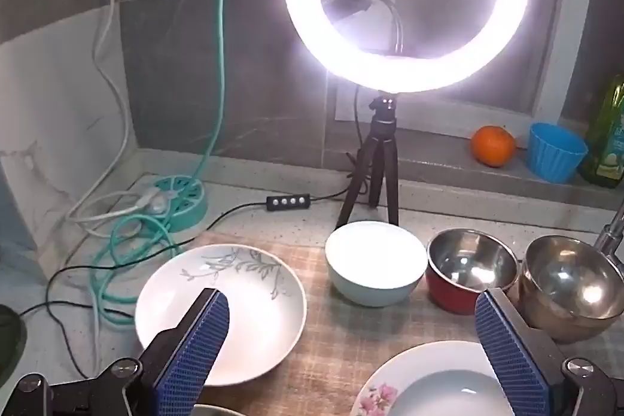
Q: Is the white bowl located at [377, 263] less broad than 2 inches? Return a boolean.
A: False
Q: Horizontal centring check: should the steel bowl located at [470, 263] move left or right, with the camera held still?
A: left
